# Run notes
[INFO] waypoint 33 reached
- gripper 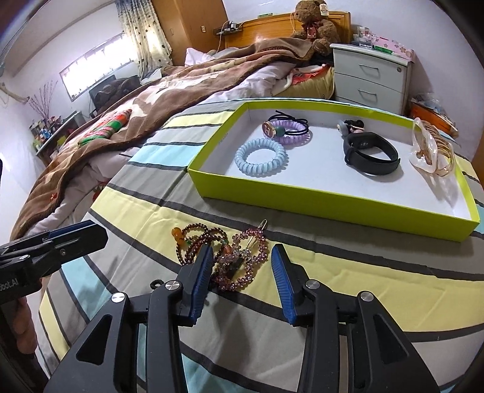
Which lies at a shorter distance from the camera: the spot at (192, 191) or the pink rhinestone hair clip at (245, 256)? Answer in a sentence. The pink rhinestone hair clip at (245, 256) is closest.
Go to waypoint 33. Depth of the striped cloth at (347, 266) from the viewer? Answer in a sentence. I'd estimate 10.7cm.
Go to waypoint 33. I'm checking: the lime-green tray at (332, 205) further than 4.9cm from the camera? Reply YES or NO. YES.
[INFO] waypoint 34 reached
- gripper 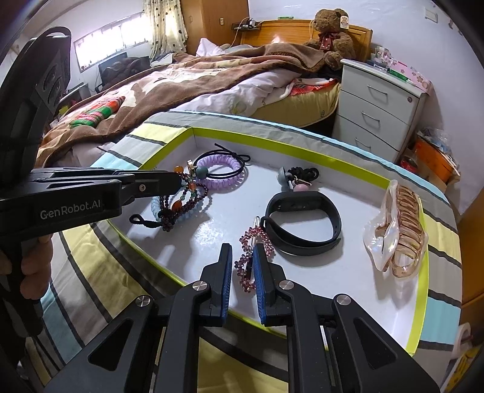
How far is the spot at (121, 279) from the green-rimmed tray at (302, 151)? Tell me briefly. roughly 20.9cm
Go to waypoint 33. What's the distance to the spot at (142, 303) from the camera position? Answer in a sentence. Its depth is about 6.6cm.
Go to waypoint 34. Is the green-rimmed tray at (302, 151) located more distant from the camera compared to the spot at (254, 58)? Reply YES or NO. NO.
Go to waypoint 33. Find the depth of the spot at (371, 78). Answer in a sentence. It's roughly 55.7cm from the lens.
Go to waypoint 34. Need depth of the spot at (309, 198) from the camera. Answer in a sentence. The camera is 15.0cm from the spot at (309, 198).
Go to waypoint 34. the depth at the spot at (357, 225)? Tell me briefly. Around 14.7cm.
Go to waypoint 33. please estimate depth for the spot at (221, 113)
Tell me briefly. Somewhere near 29.8cm.
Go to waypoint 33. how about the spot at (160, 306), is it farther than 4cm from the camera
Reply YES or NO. YES.
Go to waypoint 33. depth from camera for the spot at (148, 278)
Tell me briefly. Close to 13.2cm.
